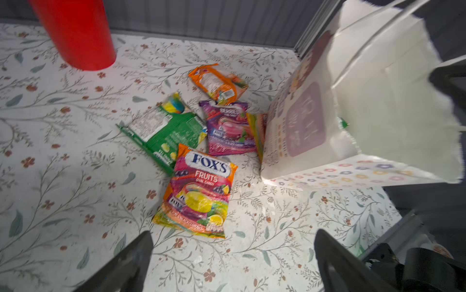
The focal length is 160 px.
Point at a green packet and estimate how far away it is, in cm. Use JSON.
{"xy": [169, 126], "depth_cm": 34.2}
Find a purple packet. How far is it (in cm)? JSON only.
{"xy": [230, 137], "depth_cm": 38.9}
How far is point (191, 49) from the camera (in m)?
0.52
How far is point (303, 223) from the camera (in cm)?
38.3
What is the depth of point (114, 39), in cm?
43.7
